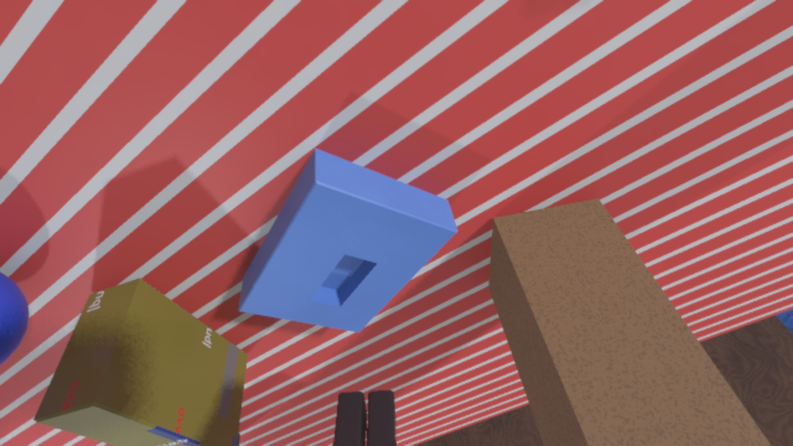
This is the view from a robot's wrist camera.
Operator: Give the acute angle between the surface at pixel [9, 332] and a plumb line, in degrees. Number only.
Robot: 12
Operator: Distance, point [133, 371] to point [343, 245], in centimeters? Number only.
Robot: 8.3
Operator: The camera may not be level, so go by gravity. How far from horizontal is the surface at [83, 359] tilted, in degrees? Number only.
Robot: 90
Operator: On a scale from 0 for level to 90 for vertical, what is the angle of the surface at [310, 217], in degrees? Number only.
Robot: 0
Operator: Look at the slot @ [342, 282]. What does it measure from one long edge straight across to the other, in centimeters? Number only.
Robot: 1.3
